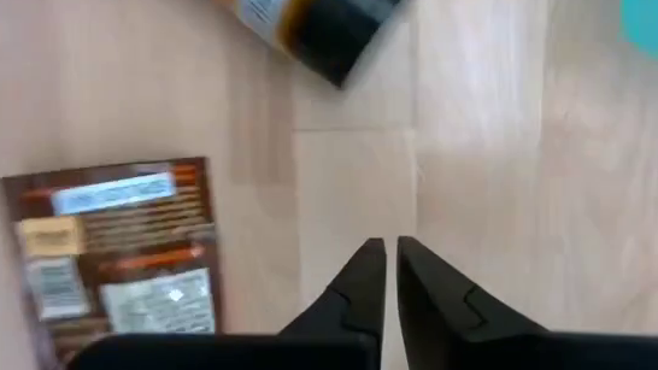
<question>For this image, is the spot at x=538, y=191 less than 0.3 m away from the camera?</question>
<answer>yep</answer>
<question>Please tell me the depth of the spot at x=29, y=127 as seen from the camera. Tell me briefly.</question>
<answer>That's 0.165 m.</answer>
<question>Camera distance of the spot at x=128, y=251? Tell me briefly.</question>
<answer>That's 0.154 m.</answer>
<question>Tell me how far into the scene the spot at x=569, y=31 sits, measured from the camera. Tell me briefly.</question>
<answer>The depth is 0.136 m.</answer>
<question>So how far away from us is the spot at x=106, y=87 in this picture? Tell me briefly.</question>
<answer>It's 0.159 m away.</answer>
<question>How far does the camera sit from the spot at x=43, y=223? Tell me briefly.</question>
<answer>Roughly 0.155 m.</answer>
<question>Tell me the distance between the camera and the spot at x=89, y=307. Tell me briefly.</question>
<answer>Depth: 0.159 m.</answer>
